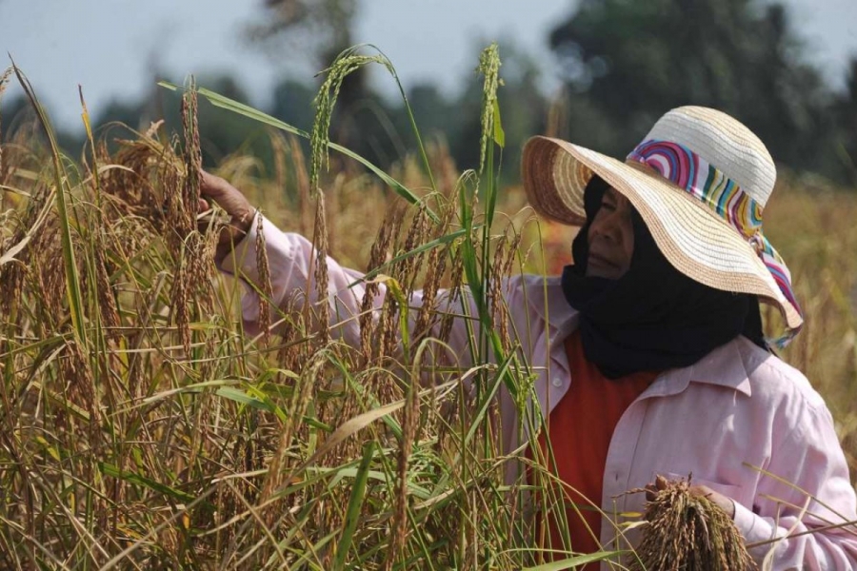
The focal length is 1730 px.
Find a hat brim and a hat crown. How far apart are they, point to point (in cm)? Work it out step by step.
Hat brim: pixel (659, 214), depth ≈ 216.6 cm
Hat crown: pixel (721, 147), depth ≈ 231.0 cm
Difference across the image ≈ 14.0 cm
Depth difference = 231.0 − 216.6 = 14.4 cm
Straight-line distance = √(difference across the image² + depth difference²) = √(14.0² + 14.4²) = 20.1 cm
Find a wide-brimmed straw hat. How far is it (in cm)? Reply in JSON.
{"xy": [682, 200], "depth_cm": 223.2}
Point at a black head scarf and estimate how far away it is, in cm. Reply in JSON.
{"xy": [649, 307], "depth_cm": 227.1}
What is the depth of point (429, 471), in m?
1.86
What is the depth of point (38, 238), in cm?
188.8
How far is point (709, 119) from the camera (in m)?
2.34
